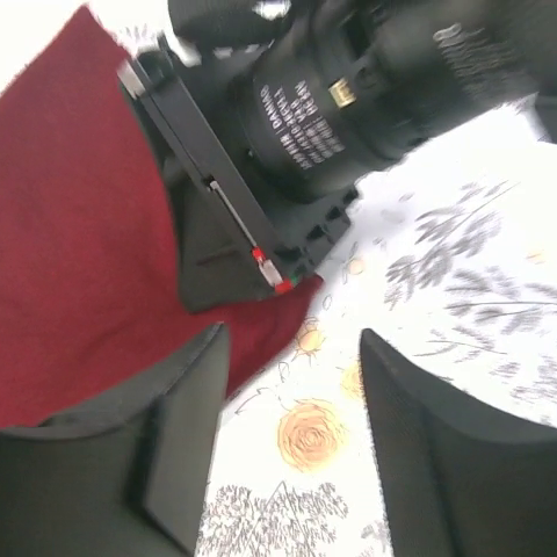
TCP approach distance the maroon cloth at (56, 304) (cm): 5.8
required lateral move for the maroon cloth: left
